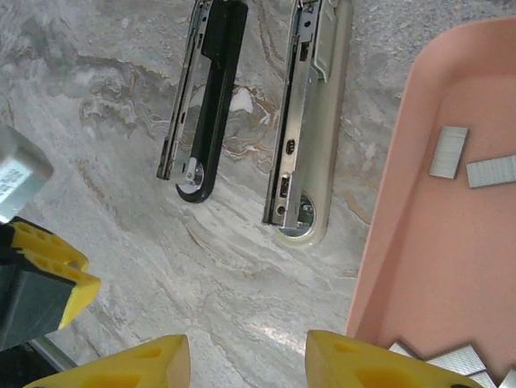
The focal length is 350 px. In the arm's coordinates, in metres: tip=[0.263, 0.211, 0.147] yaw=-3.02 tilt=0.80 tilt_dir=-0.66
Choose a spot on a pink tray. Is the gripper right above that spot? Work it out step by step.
Pink tray: pixel (404, 234)
Where the gripper would land: (361, 303)
Gap right in the image ≈ 0.014 m
Gap up in the image ≈ 0.033 m
Image right, in the arm's axes = (cos(yaw), sin(yaw)) = (cos(-3.02), sin(-3.02)) = (-0.993, -0.121)
Image up, in the arm's axes = (-sin(yaw), cos(yaw)) = (0.121, -0.993)
Move = gap right × image right + gap up × image up = 0.014 × (-0.993, -0.121) + 0.033 × (0.121, -0.993) = (-0.010, -0.034) m
New position = tip + move = (0.263, 0.211) + (-0.010, -0.034) = (0.253, 0.177) m
Distance to move = √((-0.010)² + (-0.034)²) = 0.035 m
Lined up (within 0.02 m)? 0.035 ≥ 0.02, so no
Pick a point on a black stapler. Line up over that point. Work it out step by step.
Black stapler: pixel (216, 90)
Where the gripper would land: (361, 303)
Gap right in the image ≈ -0.108 m
Gap up in the image ≈ 0.144 m
Image right, in the arm's axes = (cos(yaw), sin(yaw)) = (cos(-3.02), sin(-3.02)) = (-0.993, -0.121)
Image up, in the arm's axes = (-sin(yaw), cos(yaw)) = (0.121, -0.993)
Move = gap right × image right + gap up × image up = -0.108 × (-0.993, -0.121) + 0.144 × (0.121, -0.993) = (0.125, -0.130) m
New position = tip + move = (0.263, 0.211) + (0.125, -0.130) = (0.388, 0.081) m
Distance to move = √(0.125² + (-0.130)²) = 0.180 m
Lined up to begin with (within 0.02 m)? 0.180 ≥ 0.02, so no
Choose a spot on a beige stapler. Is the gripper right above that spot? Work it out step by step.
Beige stapler: pixel (314, 117)
Where the gripper would land: (361, 303)
Gap right in the image ≈ -0.029 m
Gap up in the image ≈ 0.103 m
Image right, in the arm's axes = (cos(yaw), sin(yaw)) = (cos(-3.02), sin(-3.02)) = (-0.993, -0.121)
Image up, in the arm's axes = (-sin(yaw), cos(yaw)) = (0.121, -0.993)
Move = gap right × image right + gap up × image up = -0.029 × (-0.993, -0.121) + 0.103 × (0.121, -0.993) = (0.041, -0.099) m
New position = tip + move = (0.263, 0.211) + (0.041, -0.099) = (0.304, 0.112) m
Distance to move = √(0.041² + (-0.099)²) = 0.107 m
Lined up (within 0.02 m)? 0.107 ≥ 0.02, so no
